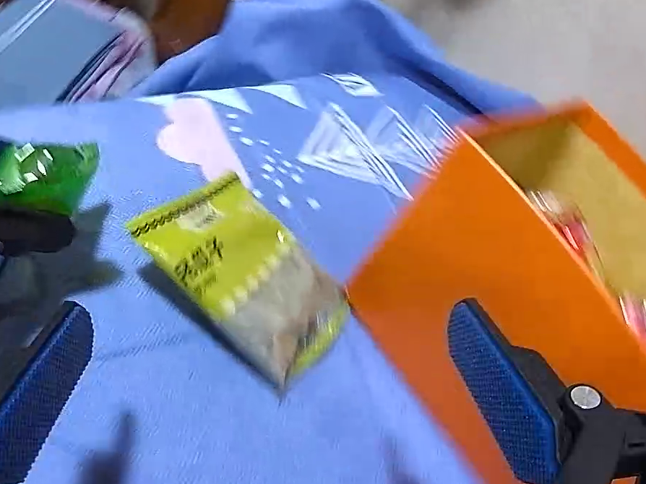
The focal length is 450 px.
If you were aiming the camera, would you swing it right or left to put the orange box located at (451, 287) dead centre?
right
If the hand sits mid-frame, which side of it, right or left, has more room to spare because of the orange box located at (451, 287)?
left
